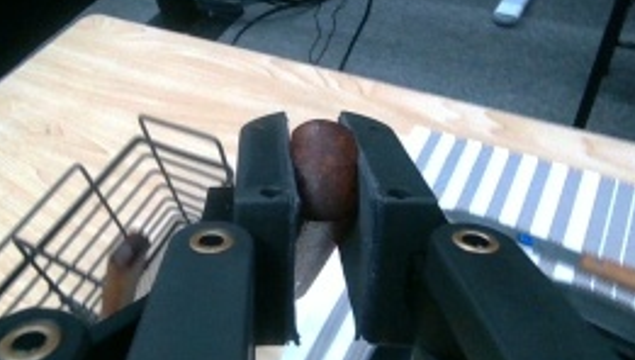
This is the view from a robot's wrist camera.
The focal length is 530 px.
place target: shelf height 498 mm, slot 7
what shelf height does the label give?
498 mm

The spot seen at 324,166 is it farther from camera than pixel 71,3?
no

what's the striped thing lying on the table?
It looks like a cloth or mat with white and blue-grey stripes.

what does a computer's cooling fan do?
It moves air over hot parts to keep them from overheating.

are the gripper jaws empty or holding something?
Holding something

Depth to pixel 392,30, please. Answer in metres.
The depth of pixel 392,30 is 1.57 meters.

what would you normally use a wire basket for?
It's used for holding or storing items, or letting things drain.

